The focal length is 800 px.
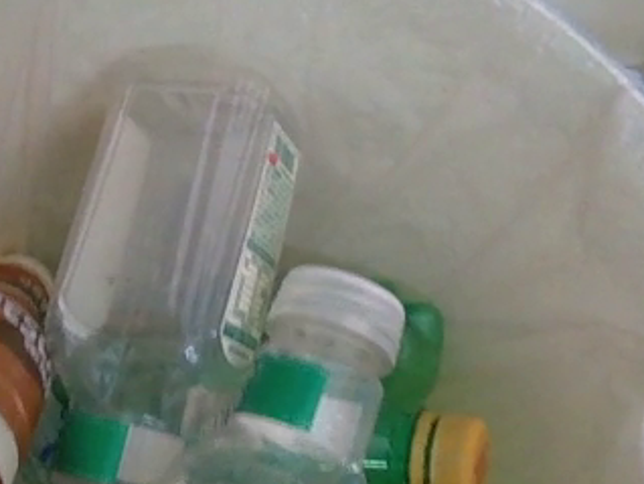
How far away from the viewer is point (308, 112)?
29.7 cm

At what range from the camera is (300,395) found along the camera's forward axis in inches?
8.70

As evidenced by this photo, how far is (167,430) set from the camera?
228mm

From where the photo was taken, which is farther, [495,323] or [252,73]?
[495,323]

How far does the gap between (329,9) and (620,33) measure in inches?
21.53

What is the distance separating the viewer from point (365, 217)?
0.328 meters

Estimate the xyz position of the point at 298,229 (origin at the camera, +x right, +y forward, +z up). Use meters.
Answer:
(-0.011, 0.343, 0.005)

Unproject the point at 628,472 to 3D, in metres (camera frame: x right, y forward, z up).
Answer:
(0.096, 0.256, -0.073)

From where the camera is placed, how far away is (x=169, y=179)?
10.32 inches

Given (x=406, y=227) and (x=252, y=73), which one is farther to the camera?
(x=406, y=227)

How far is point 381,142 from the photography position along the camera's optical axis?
0.983 feet

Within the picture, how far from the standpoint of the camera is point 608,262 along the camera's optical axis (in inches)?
10.36

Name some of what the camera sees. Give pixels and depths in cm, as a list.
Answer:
- bin (553, 199): 27.2 cm
- yellow cap (442, 458): 25.0 cm

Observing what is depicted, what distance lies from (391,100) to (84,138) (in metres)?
0.110

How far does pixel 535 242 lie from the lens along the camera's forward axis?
28.3 centimetres

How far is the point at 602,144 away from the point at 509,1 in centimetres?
5.2

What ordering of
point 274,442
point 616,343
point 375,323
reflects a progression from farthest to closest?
point 616,343
point 375,323
point 274,442
